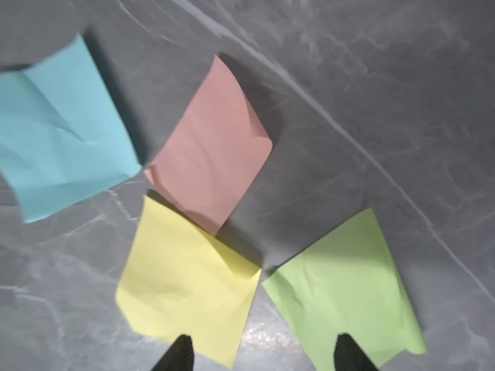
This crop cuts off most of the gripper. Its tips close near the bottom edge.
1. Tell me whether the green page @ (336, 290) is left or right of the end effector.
right
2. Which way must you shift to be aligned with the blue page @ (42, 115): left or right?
left
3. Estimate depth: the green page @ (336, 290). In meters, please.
about 0.141 meters
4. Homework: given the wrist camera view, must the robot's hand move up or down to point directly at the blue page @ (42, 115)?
up
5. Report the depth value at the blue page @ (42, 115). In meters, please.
about 0.146 meters
